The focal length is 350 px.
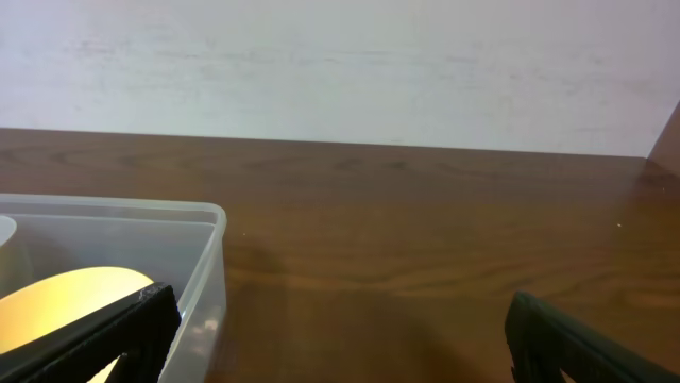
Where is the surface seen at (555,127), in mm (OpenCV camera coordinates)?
(367, -106, 575)

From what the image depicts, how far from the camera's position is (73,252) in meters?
0.27

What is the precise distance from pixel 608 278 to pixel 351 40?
0.44 m

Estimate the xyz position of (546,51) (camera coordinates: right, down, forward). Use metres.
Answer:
(0.316, -0.208, 0.515)

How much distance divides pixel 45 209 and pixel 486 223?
1.435 ft

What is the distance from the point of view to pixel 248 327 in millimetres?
284

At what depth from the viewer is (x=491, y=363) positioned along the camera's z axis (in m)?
0.26

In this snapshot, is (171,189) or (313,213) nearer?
(313,213)

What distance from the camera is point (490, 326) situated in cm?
29.4

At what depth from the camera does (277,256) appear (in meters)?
0.36

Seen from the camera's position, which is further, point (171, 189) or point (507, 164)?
point (507, 164)

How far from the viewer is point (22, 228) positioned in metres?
0.26

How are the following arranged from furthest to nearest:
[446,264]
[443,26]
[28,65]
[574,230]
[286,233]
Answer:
[28,65], [443,26], [574,230], [286,233], [446,264]

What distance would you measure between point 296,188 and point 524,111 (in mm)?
394

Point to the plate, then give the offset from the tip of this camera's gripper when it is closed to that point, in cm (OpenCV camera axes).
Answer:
[73,298], offset (-17.3, 3.6, 13.0)

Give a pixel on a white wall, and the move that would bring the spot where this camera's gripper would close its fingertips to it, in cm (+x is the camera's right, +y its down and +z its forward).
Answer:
(340, 64), offset (0.6, -22.9, 43.9)

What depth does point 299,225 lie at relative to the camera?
40.5cm

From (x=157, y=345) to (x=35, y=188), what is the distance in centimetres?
50.3

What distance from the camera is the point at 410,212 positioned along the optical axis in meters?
0.44
